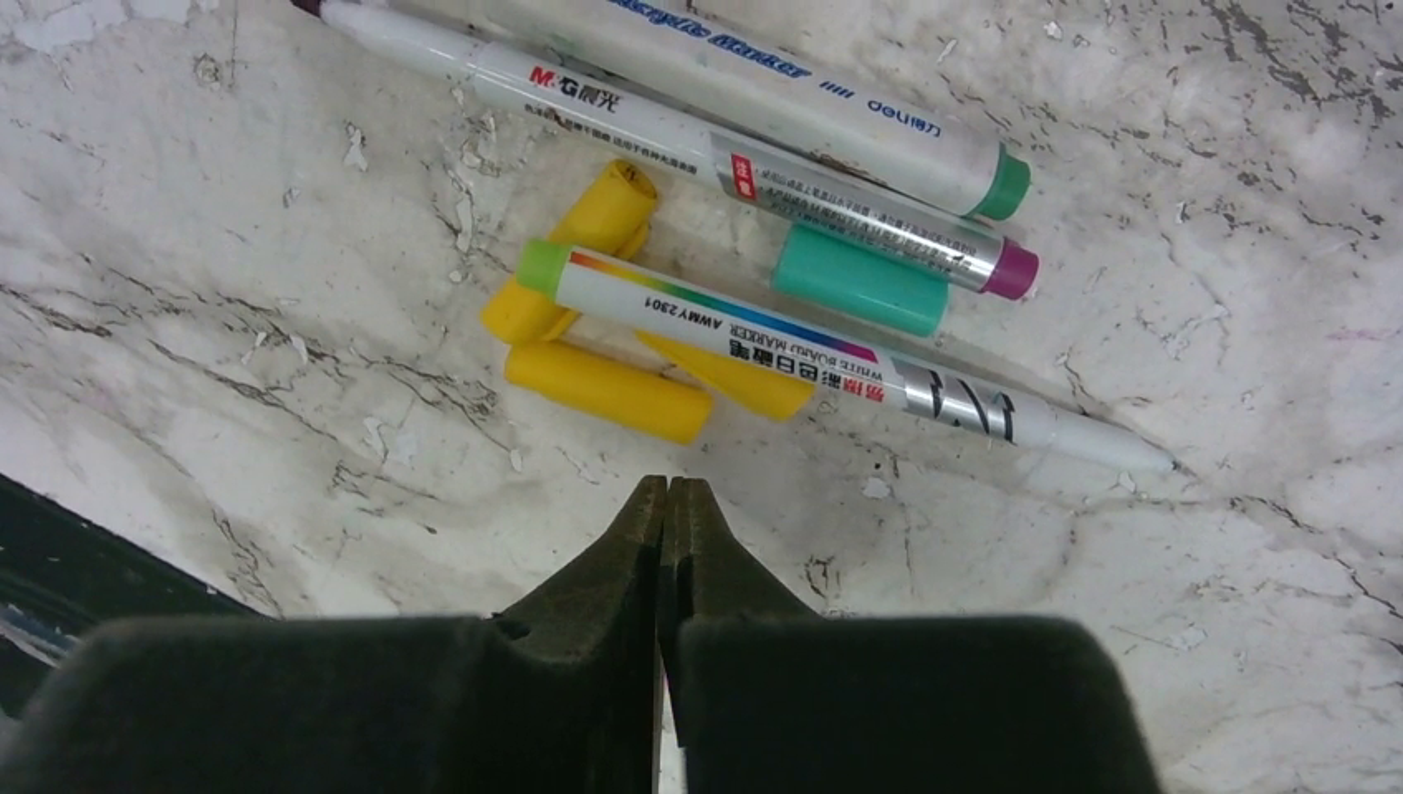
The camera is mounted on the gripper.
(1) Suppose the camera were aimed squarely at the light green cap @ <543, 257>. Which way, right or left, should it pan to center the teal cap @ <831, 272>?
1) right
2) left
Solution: 1)
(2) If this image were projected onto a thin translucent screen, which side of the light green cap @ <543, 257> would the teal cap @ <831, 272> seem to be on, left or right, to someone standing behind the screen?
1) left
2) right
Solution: 1)
